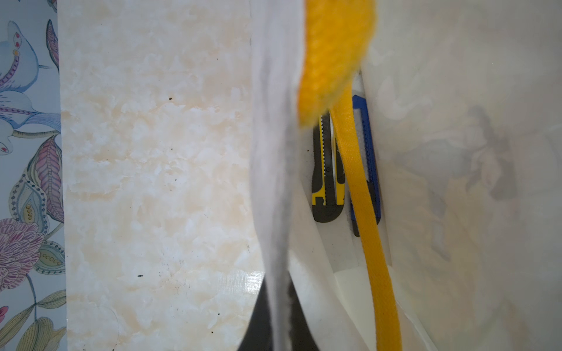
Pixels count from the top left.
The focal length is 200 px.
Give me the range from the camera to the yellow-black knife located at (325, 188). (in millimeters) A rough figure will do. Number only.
240
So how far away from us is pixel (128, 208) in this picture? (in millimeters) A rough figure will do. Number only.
274
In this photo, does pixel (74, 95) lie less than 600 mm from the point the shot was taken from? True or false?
true
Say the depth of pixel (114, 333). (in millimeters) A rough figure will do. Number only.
284
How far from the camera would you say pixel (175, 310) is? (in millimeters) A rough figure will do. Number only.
276
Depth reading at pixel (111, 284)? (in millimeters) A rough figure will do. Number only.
281
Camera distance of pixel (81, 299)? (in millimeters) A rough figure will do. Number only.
286
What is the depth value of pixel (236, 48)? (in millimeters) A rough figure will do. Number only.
253
